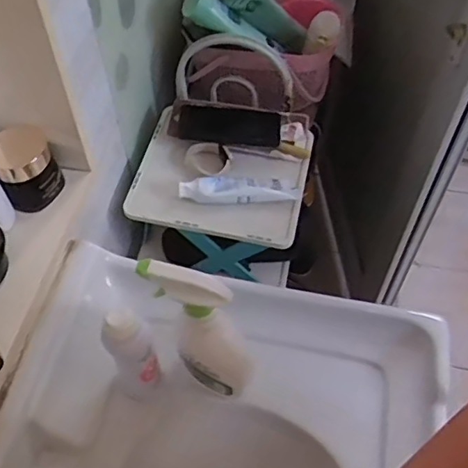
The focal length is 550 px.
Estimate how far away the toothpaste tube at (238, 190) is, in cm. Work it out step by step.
Endpoints: (179, 191), (298, 191)
Actual span ≈ 18.0 cm
Span in the image = 298 - 179 = 119 px
Distance from the camera = focal length * actual span / span in the image = 550 * 18.0 / 119 = 83.2 cm
